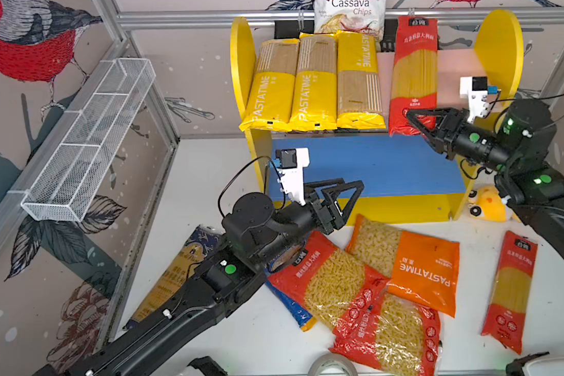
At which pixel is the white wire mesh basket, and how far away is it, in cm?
(111, 109), 87.0 cm
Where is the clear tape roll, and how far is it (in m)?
(338, 358), 0.764 m
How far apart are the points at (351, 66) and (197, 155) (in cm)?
69.6
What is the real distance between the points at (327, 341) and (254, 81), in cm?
57.9
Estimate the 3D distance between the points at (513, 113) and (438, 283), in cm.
49.6
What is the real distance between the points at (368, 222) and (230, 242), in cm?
50.2
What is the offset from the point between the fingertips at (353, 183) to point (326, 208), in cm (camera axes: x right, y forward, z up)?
-4.6, -7.4, -3.5
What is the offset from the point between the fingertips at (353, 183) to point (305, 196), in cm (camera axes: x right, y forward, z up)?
-8.0, -5.9, -1.8
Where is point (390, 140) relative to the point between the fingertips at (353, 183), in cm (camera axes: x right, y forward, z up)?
6.7, 1.3, 7.6
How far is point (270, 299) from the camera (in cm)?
88.3
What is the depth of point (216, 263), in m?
0.538
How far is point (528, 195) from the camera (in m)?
0.533
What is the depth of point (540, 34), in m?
0.997
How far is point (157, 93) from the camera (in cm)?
113.7
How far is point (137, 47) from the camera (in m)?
1.018
